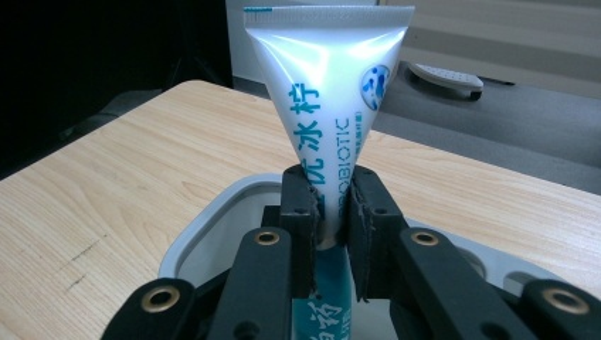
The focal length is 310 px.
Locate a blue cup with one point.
not in view
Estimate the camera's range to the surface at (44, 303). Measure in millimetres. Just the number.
215
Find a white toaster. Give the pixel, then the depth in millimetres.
can't see any white toaster
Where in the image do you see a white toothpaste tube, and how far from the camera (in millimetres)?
(323, 106), 79 mm
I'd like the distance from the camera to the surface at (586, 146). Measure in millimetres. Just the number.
1390
